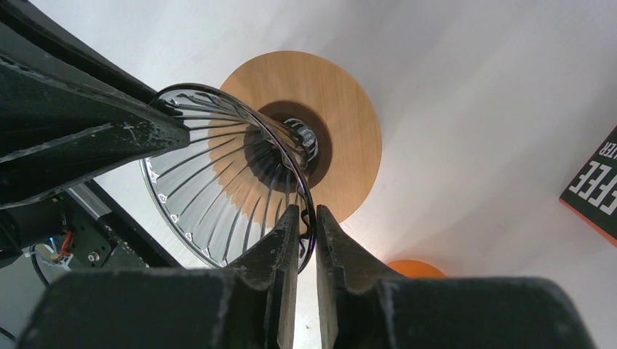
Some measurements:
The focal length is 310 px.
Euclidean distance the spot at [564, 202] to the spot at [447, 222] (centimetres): 9
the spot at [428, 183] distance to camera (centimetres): 29
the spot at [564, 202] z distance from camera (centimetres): 25
